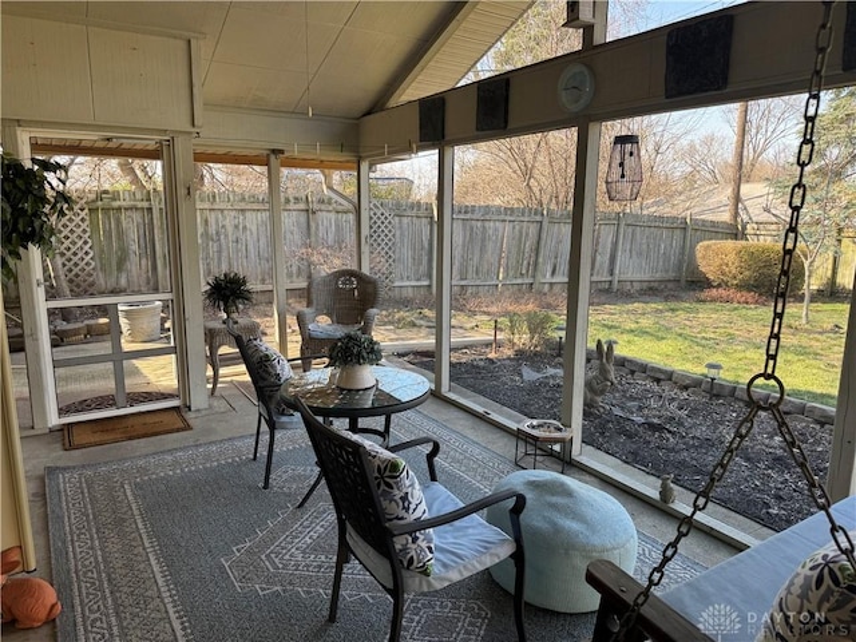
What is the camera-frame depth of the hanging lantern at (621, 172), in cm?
309.6
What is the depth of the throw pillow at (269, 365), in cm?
305.7
